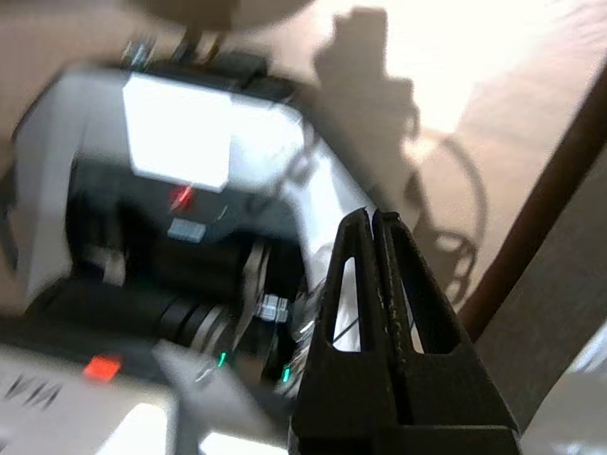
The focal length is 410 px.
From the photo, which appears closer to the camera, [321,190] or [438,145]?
[321,190]

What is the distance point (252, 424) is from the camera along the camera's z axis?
0.975ft

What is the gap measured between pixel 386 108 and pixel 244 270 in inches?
12.79

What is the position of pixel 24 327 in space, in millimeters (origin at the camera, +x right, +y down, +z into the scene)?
(-233, 84, 348)

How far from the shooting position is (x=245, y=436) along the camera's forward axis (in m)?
0.287

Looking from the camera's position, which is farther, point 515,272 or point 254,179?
point 515,272

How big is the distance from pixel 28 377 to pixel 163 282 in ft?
0.973

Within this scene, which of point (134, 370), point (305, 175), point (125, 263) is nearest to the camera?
point (134, 370)

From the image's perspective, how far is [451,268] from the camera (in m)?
0.729

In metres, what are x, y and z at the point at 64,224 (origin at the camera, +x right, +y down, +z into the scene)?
(-0.326, -0.004, 0.568)

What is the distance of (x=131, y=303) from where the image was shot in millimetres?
407

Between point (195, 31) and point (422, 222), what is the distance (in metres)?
0.462

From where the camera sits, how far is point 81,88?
1.554ft

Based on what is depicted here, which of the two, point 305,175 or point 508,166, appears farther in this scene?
point 508,166

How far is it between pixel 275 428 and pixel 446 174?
0.499m

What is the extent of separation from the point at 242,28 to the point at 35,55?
34.7 centimetres

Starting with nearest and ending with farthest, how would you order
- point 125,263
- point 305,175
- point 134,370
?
point 134,370 → point 305,175 → point 125,263

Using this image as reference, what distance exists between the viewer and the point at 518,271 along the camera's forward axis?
0.697 meters

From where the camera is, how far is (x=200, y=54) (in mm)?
582

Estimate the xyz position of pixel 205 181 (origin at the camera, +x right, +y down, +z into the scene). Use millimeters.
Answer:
(-111, -53, 467)

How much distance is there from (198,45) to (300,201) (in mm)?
298

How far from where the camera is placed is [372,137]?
0.649 metres

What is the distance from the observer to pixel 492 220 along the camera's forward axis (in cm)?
67.3
